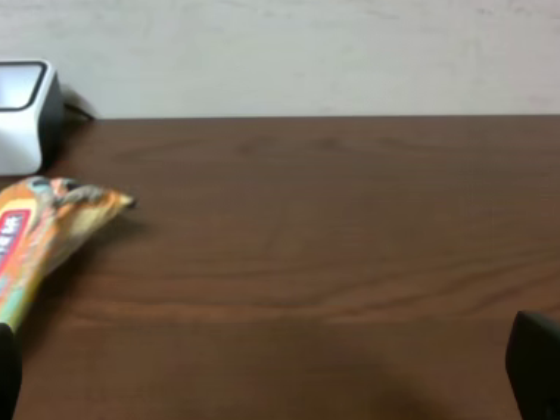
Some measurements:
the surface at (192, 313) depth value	32.5 centimetres
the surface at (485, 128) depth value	58.8 centimetres
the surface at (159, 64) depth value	56.0 centimetres
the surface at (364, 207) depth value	43.8 centimetres
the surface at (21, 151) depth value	45.3 centimetres
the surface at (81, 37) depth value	53.6 centimetres
